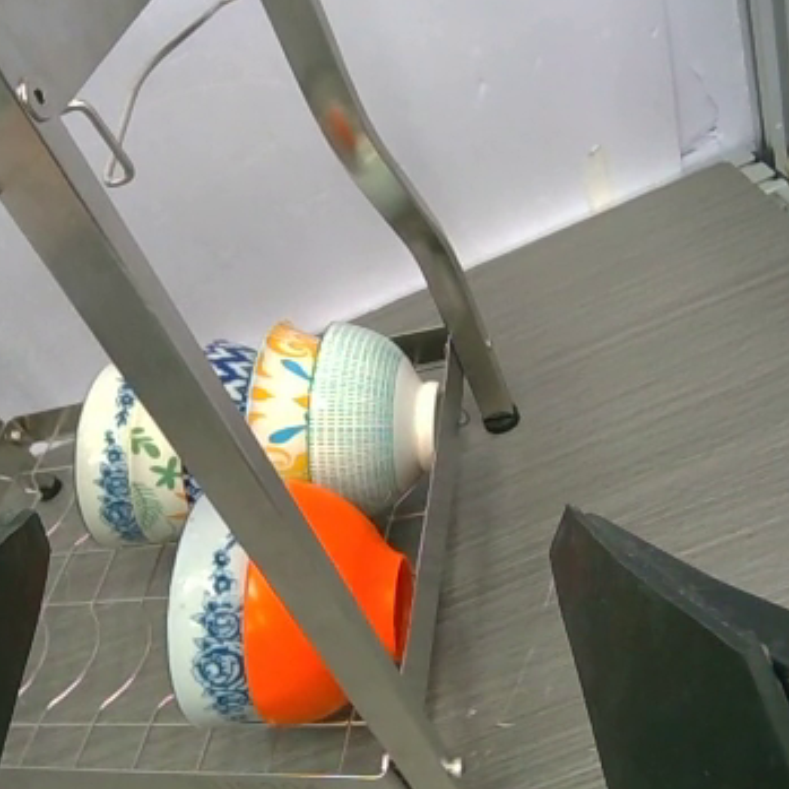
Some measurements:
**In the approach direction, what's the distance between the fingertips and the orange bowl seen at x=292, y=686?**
Roughly 7.2 cm

